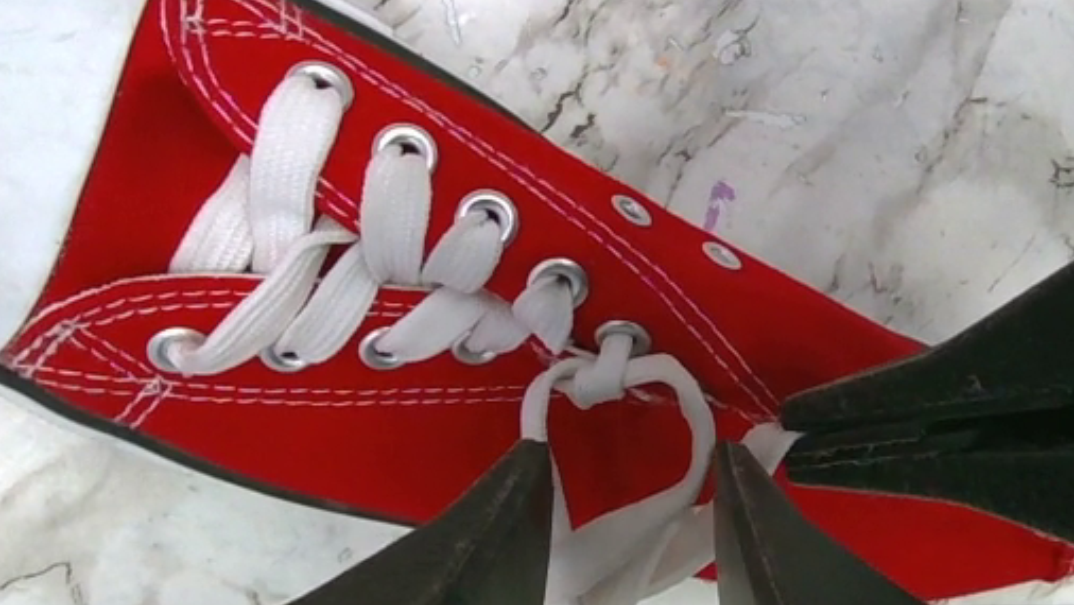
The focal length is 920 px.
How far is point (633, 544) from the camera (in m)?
0.171
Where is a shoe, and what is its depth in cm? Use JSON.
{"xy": [126, 162], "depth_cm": 13.5}
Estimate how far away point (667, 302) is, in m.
0.156
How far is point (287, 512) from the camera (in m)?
0.196
